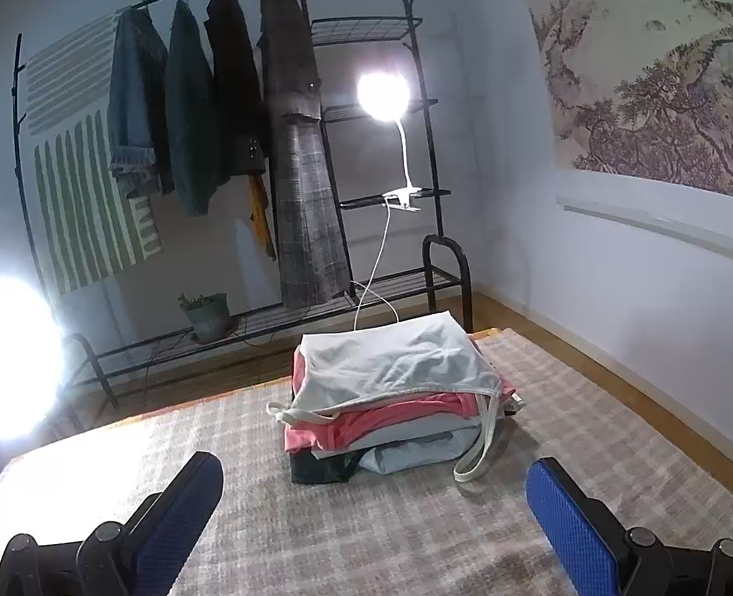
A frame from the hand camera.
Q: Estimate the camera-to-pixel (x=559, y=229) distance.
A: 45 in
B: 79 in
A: A
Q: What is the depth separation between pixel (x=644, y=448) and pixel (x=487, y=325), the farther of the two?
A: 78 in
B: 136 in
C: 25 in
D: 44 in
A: D
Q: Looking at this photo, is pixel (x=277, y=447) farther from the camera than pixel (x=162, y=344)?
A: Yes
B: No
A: B
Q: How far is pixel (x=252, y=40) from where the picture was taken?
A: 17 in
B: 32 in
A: B
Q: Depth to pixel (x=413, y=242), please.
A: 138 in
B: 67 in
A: B
